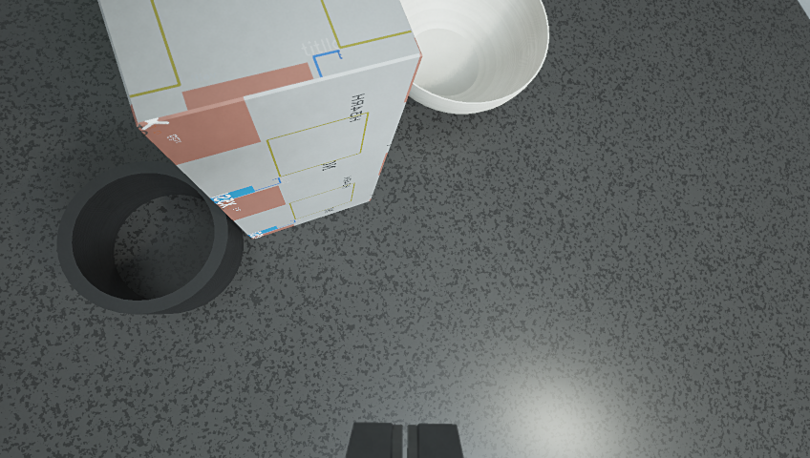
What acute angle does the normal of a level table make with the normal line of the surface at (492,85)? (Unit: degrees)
41 degrees
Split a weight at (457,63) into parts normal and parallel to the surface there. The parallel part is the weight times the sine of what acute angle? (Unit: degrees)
0 degrees
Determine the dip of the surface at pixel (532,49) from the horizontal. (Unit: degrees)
72 degrees
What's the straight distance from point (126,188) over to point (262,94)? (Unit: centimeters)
18.8 cm
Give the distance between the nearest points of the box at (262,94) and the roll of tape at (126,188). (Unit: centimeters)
0.5 cm
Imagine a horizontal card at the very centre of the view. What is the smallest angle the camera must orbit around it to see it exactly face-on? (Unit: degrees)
15 degrees
